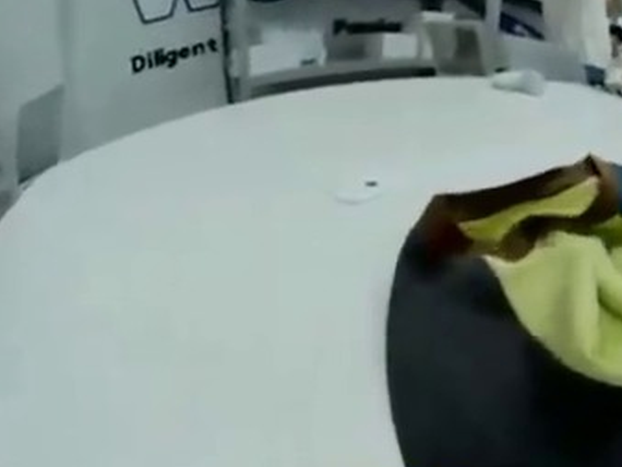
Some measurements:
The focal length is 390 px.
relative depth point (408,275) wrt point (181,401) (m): 0.032
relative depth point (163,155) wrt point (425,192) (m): 0.218
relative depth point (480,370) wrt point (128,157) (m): -0.425
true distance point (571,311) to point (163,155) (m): 0.518
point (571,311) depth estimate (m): 0.127
